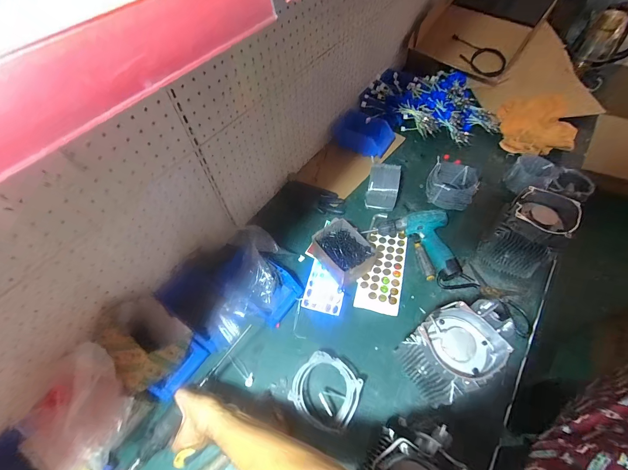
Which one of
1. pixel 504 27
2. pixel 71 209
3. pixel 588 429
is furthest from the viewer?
pixel 504 27

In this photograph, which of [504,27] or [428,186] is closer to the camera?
[428,186]

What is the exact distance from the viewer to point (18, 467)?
52.0 centimetres

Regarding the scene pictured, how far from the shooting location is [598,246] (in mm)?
1533

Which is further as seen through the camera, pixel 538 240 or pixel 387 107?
pixel 387 107

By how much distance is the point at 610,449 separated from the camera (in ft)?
0.64

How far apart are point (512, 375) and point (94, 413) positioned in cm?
78.5

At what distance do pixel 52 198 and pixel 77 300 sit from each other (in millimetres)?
205

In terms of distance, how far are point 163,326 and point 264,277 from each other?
253 millimetres

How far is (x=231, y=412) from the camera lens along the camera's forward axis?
465 mm

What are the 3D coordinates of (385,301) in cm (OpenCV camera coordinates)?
(17.6, 16.4, 71.2)

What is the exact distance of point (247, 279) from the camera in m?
0.66

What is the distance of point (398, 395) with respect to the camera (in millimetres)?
605

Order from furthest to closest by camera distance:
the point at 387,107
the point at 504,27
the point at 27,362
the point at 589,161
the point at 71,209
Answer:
the point at 589,161 > the point at 504,27 > the point at 387,107 > the point at 27,362 > the point at 71,209

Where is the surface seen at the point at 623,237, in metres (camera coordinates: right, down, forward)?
(1.700, 0.013, 1.587)

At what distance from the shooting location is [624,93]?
151.3 cm

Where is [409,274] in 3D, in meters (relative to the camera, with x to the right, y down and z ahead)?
(0.254, 0.106, 0.768)

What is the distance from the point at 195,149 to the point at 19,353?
0.45 metres

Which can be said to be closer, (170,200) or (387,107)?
(170,200)

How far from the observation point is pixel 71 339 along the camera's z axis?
1.784 ft

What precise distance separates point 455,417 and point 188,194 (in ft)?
2.35

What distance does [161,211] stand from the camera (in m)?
0.58

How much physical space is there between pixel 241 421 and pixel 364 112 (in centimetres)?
93.5
